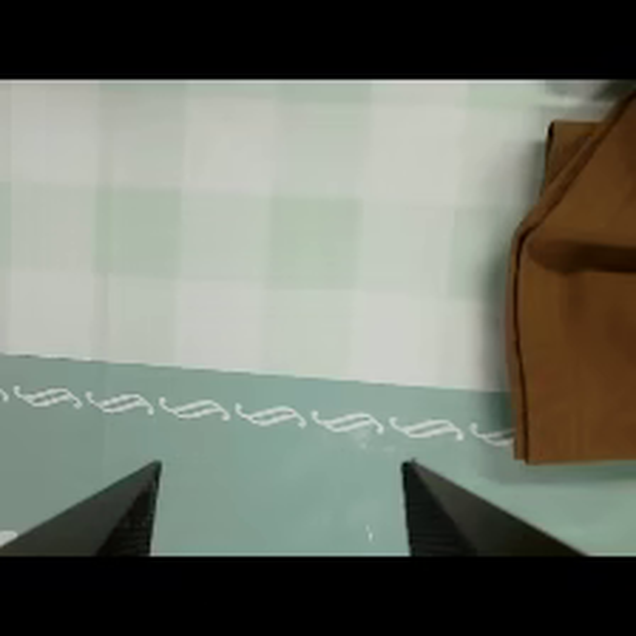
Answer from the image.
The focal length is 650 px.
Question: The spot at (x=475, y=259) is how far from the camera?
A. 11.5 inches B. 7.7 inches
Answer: A

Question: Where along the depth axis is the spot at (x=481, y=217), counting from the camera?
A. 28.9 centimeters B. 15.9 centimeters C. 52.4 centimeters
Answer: A

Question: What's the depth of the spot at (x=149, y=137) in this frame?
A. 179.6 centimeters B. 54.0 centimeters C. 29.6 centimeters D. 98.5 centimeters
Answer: C

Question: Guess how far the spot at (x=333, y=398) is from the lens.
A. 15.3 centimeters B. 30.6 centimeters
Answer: B

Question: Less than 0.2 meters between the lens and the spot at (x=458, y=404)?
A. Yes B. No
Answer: B

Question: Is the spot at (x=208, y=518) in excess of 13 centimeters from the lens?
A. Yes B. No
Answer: A

